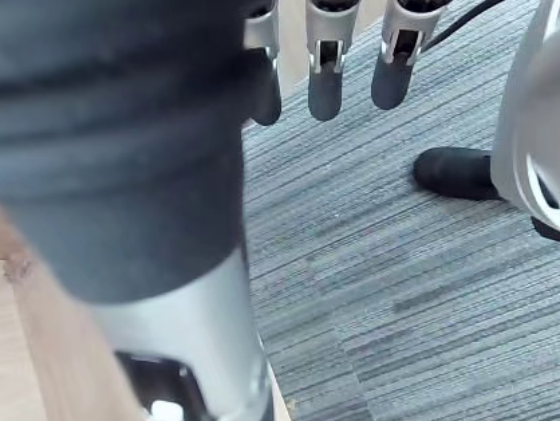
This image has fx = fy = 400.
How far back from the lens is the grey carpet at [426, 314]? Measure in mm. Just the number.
566

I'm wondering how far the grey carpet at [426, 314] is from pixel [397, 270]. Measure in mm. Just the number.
72

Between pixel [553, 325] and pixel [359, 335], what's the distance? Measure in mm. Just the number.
250

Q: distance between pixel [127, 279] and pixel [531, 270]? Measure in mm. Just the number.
600

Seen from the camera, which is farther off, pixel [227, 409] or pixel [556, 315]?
pixel [556, 315]

